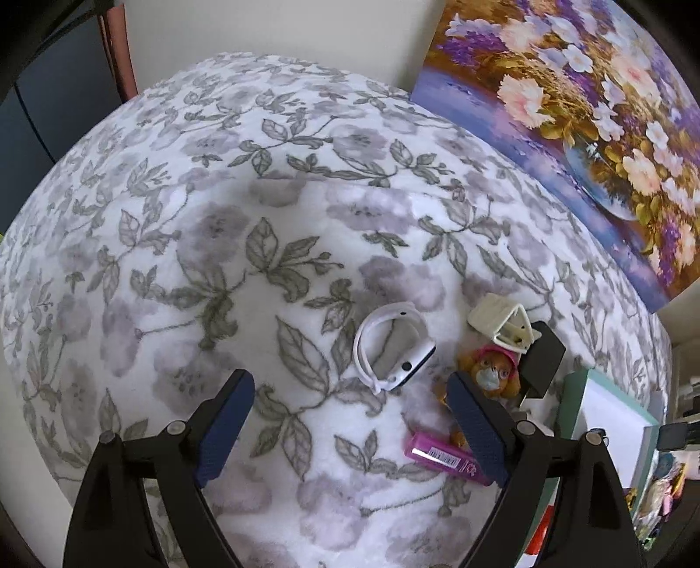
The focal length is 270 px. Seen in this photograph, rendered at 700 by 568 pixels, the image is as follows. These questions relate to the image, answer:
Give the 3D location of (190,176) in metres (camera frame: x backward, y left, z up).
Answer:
(-0.218, 0.161, 0.126)

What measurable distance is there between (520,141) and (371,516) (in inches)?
17.86

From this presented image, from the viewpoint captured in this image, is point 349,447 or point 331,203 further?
point 331,203

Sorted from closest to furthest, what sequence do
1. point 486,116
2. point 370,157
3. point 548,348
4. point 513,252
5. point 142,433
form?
point 142,433, point 548,348, point 513,252, point 370,157, point 486,116

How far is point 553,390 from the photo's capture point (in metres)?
0.186

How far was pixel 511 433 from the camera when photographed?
0.219 feet

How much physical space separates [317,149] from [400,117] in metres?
0.140

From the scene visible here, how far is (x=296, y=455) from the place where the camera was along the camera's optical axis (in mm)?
150

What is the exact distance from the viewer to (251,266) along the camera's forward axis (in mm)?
191

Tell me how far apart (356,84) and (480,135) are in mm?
206

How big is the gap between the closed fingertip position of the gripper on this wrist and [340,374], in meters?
0.045

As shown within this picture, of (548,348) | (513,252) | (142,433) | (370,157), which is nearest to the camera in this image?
(142,433)

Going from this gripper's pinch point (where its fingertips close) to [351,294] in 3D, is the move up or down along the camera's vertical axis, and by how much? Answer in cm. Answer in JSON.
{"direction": "up", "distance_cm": 3.9}

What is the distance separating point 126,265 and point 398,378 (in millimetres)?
239

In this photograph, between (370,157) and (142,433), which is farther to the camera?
(370,157)

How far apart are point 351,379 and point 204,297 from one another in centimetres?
12.1

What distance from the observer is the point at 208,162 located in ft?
0.743

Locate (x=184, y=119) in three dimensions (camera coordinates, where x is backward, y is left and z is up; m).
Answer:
(-0.256, 0.227, 0.250)

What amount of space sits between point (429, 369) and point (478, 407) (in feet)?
0.328

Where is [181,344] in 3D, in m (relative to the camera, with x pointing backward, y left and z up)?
(-0.163, 0.119, -0.031)

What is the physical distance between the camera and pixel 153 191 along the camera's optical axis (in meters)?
0.198

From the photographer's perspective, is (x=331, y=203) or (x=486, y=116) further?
(x=486, y=116)

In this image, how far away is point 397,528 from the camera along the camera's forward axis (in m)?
0.136

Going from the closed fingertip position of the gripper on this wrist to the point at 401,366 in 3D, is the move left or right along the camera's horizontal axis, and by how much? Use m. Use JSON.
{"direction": "right", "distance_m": 0.030}

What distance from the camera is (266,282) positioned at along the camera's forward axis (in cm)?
18.9

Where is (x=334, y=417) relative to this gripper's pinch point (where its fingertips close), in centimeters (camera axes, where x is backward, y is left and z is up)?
(-3.2, 0.9, -4.1)

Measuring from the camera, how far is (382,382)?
0.153m
